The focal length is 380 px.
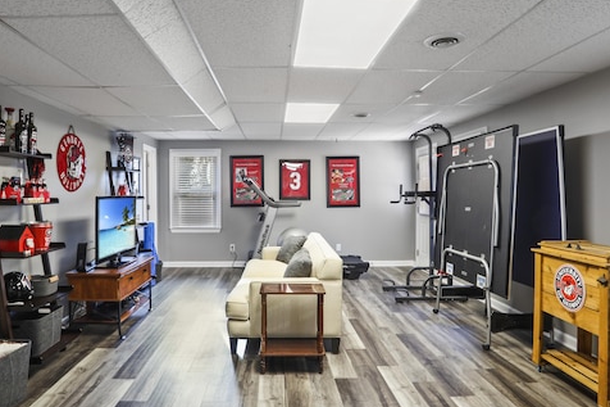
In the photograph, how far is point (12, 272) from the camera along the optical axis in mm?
2814

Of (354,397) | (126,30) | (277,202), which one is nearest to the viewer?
(126,30)

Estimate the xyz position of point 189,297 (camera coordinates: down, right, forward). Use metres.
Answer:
(1.24, -1.55, 4.95)

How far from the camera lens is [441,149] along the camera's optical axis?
4747 millimetres

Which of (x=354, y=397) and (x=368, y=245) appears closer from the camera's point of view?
(x=354, y=397)

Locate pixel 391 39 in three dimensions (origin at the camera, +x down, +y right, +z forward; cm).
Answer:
(-103, 53, 235)

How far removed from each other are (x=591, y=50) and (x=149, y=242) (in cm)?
536

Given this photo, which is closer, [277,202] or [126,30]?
[126,30]

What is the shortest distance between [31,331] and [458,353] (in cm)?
347

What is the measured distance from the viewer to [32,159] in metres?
3.11

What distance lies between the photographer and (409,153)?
715cm

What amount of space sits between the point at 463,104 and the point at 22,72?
162 inches

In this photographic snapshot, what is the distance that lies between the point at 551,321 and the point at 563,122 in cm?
182

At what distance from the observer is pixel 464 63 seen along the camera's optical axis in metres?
2.83

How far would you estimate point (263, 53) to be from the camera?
2507 mm

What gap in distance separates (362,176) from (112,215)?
4.50 meters

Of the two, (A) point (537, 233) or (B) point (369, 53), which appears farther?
(A) point (537, 233)

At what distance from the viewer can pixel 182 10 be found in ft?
6.22

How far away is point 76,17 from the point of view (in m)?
1.80

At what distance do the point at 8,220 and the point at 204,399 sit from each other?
216 cm

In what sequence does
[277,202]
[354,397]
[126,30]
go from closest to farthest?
[126,30] → [354,397] → [277,202]

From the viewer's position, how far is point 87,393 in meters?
2.57

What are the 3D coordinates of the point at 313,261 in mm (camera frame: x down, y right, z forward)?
(533, 70, 3519)
